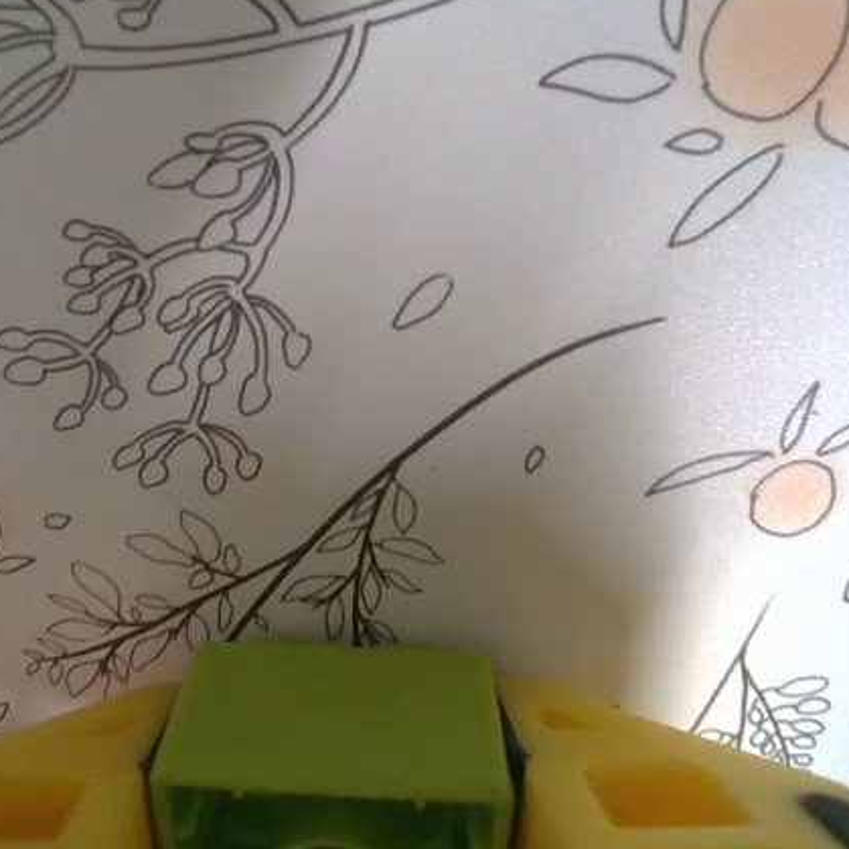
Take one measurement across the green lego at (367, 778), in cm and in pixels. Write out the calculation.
Real size ≈ 3.3 cm
Edge pixels: (150, 778), (513, 778)
Size in the image = 513 - 150 = 363 px
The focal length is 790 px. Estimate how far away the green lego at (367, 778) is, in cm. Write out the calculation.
Distance from the camera = focal length * real size / size in the image = 790 * 3.3 / 363 = 7.2 cm
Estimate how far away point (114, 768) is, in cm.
7.0
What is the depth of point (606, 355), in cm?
7.4
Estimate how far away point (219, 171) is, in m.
0.072
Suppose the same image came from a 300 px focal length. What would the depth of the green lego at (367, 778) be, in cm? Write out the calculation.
Distance from the camera = focal length * real size / size in the image = 300 * 3.3 / 363 = 2.7 cm
